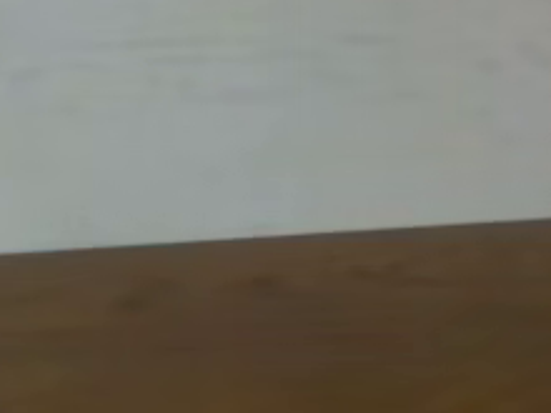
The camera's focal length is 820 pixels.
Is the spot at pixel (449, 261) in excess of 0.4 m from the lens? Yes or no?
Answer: Yes
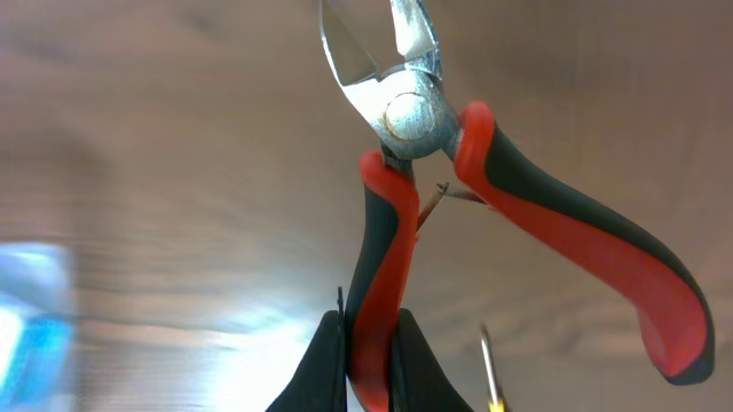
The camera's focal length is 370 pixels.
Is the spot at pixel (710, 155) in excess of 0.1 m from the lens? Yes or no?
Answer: Yes
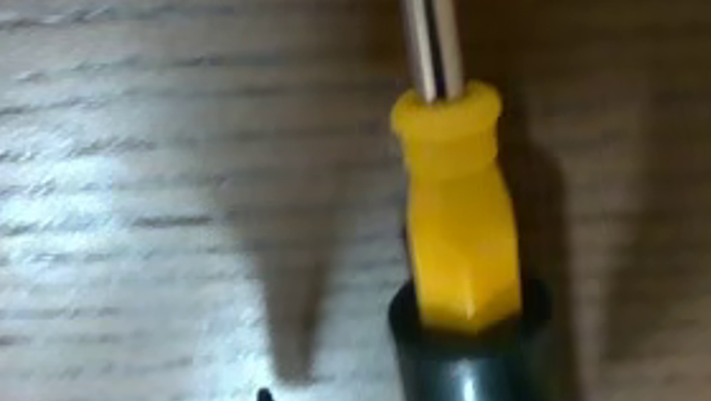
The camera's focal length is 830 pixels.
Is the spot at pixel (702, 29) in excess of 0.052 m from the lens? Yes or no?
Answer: Yes
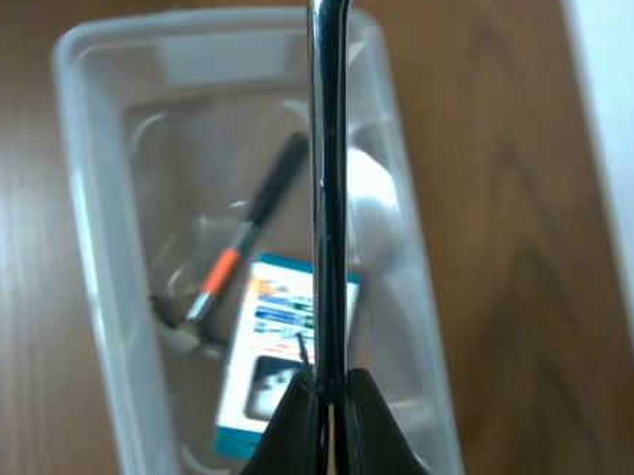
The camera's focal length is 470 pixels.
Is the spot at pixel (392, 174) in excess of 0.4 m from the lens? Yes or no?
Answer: No
